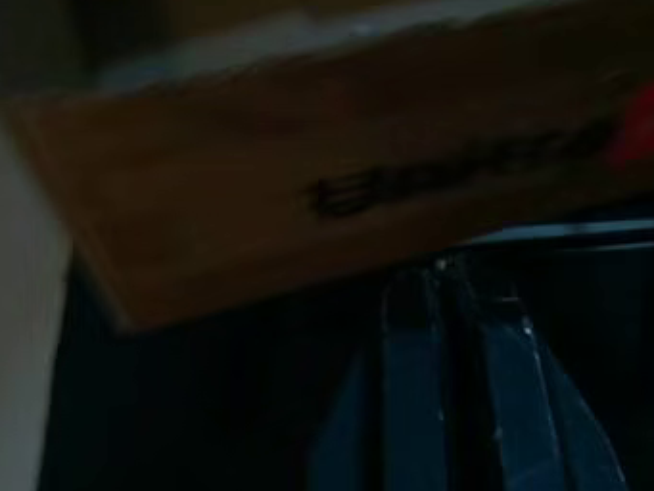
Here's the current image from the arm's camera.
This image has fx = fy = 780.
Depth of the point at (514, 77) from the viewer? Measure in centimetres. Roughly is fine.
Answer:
Roughly 27cm.
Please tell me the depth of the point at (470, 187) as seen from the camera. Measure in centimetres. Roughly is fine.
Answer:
Roughly 34cm.
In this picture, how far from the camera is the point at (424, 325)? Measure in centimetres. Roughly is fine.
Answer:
Roughly 8cm.
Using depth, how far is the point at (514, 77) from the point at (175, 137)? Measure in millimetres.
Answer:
Roughly 120mm.
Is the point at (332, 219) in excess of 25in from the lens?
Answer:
Nope.
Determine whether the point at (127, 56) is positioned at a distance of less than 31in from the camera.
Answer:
Yep.
